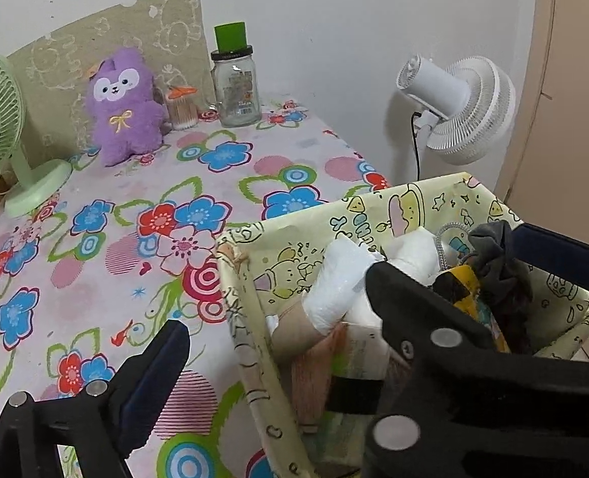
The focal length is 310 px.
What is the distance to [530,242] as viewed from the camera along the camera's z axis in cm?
11.9

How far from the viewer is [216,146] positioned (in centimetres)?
48.4

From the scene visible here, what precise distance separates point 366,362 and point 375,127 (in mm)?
789

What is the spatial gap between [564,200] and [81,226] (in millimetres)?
1319

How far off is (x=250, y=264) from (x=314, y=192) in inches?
7.82

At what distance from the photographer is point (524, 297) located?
0.143 m

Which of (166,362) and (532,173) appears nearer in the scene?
(166,362)

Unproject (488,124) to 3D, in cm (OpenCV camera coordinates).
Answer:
(40.7, -24.1, 53.2)

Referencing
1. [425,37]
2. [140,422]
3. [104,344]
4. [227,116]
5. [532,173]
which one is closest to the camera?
[140,422]

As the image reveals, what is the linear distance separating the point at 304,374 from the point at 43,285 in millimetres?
330

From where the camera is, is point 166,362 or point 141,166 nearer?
point 166,362

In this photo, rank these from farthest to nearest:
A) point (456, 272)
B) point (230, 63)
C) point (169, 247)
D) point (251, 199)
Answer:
point (230, 63) > point (251, 199) > point (169, 247) > point (456, 272)

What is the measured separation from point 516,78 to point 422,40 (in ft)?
1.665

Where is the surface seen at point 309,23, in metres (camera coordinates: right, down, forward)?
(0.031, -0.473, 0.565)

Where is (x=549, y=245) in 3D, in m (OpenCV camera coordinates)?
(0.117, 0.003, 0.108)

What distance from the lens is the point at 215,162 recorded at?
1.460ft

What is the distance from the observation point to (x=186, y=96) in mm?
517

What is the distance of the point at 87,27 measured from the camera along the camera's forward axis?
401mm

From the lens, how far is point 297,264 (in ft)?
0.687

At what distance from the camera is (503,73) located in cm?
52.1

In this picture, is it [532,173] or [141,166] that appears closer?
[141,166]

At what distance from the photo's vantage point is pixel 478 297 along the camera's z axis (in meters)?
0.157

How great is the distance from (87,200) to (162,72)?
1.022 feet
